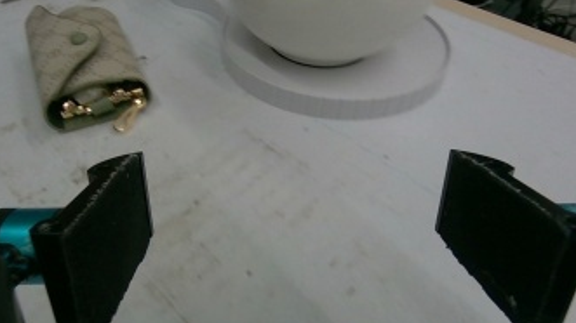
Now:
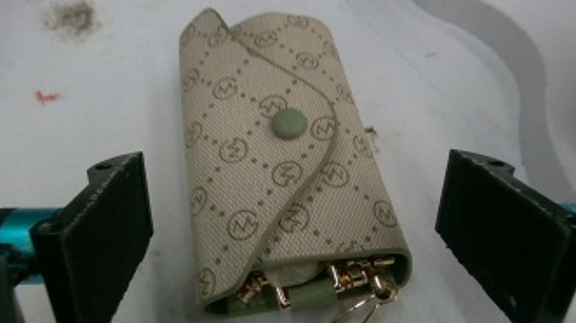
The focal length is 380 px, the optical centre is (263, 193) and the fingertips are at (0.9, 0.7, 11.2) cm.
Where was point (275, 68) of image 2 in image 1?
[73, 21]
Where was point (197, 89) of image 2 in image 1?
[35, 39]
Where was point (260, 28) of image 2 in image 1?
[69, 12]
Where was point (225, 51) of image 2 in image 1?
[47, 20]
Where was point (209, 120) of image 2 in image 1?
[41, 47]
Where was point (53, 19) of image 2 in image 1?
out of view
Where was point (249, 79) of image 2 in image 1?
[60, 27]
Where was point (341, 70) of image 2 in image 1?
[118, 27]
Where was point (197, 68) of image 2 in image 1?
[34, 31]
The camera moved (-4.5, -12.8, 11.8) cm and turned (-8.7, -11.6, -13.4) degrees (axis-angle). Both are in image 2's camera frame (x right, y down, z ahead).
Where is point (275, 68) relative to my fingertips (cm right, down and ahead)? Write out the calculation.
In image 1: (73, 21)
Lens distortion: small
Without the rotation = (73, 21) rotated by (8.7, 11.6, 13.4) degrees = (200, -72)
Disparity in y = -72 − 68 = -140 px
Pixels from centre = -72 − 193 = -265 px
Depth = (focal length × move down − pixels from centre × move ahead) / disparity = (380 × (-12.8) − (-265) × 11.8) / (-140) = (-4864 − (-3127)) / (-140) = -1737 / (-140) = 12.4 cm
Right of the camera = (x − centre x) × depth / focal length = (275 − 263) × 12.4 / 380 = 0.4 cm
Down from the camera = (y − centre y) × depth / focal length = (68 − 193) × 12.4 / 380 = -4.1 cm
From the fingertips = (right, down, depth) − fingertips = (0.4, -4.1, 12.4) − (0.9, 0.7, 11.2) = (-0.5, -4.8, 1.2) cm
Would the fingertips close on that exact spot? no
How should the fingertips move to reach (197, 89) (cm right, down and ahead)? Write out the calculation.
In image 1: (35, 39)
Lens distortion: small
Without the rotation = (35, 39) rotated by (8.7, 11.6, 13.4) degrees = (162, -57)
Disparity in y = -57 − 89 = -146 px
Pixels from centre = -57 − 193 = -250 px
Depth = (focal length × move down − pixels from centre × move ahead) / disparity = (380 × (-12.8) − (-250) × 11.8) / (-146) = (-4864 − (-2950)) / (-146) = -1914 / (-146) = 13.1 cm
Right of the camera = (x − centre x) × depth / focal length = (197 − 263) × 13.1 / 380 = -2.3 cm
Down from the camera = (y − centre y) × depth / focal length = (89 − 193) × 13.1 / 380 = -3.6 cm
From the fingertips = (right, down, depth) − fingertips = (-2.3, -3.6, 13.1) − (0.9, 0.7, 11.2) = (-3.2, -4.3, 1.9) cm
Would the fingertips close on that exact spot? no
